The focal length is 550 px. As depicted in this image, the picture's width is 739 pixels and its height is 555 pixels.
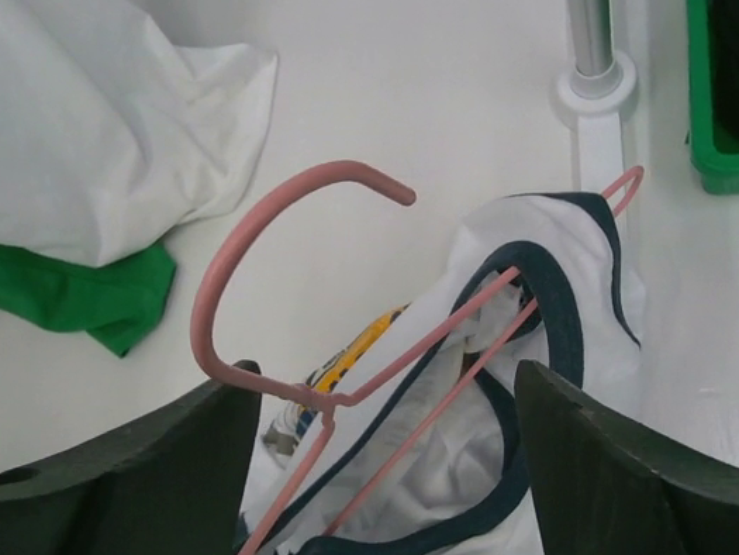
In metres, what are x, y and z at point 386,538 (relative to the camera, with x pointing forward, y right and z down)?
(0.313, 0.010, 0.152)

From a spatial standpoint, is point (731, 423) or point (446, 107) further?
point (446, 107)

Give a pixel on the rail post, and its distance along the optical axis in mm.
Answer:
(591, 40), 348 mm

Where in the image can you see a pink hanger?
(407, 359)

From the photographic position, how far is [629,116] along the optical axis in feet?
1.312

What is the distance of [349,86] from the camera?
0.513 metres

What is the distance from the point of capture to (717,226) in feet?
1.165

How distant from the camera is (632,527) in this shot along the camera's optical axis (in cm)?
7.6

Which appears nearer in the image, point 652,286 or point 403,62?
point 652,286

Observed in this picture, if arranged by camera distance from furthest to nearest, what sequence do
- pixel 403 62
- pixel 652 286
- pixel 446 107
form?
pixel 403 62 → pixel 446 107 → pixel 652 286

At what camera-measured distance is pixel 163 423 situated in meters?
0.100

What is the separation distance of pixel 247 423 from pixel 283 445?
0.254 meters

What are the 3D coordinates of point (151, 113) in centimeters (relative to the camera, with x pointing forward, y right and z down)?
(53.2, -20.4, -15.3)

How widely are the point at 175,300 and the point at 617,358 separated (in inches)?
15.06

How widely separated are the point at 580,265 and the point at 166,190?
381 millimetres

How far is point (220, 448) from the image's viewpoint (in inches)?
4.55

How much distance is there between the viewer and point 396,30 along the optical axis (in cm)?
51.5

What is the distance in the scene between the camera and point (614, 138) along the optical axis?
384 mm

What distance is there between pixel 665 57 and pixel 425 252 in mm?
234
